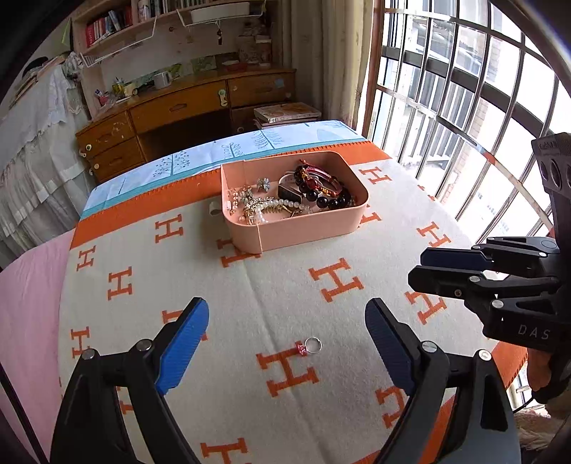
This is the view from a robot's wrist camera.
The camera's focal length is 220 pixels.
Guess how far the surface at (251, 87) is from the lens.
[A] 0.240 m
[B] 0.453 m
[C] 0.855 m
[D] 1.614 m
C
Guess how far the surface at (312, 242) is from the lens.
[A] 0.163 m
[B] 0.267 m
B
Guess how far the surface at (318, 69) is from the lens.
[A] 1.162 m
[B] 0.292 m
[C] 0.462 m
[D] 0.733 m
D
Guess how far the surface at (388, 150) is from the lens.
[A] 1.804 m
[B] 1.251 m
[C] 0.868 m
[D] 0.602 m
C
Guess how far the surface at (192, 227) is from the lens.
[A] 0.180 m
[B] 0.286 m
B
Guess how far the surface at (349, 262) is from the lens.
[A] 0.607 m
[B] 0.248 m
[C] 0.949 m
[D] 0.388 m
B
